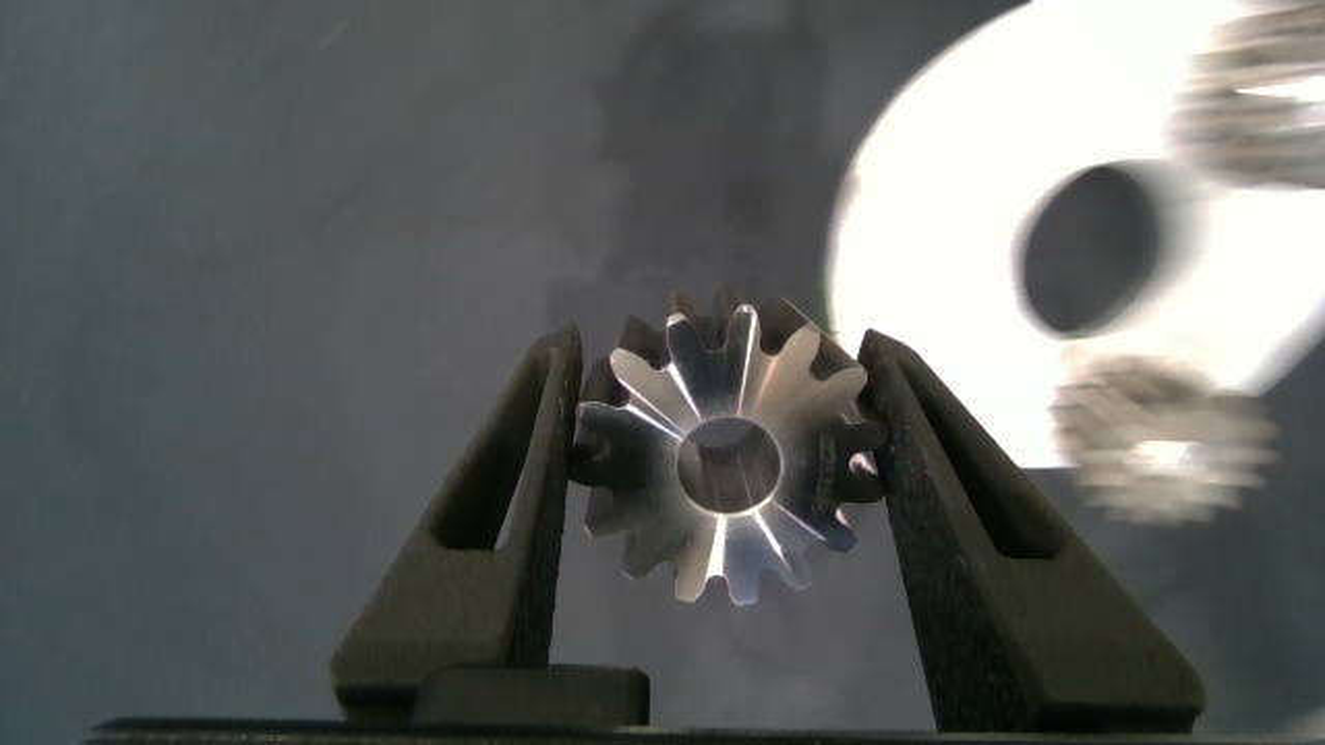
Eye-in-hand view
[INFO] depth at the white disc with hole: 7.3 in
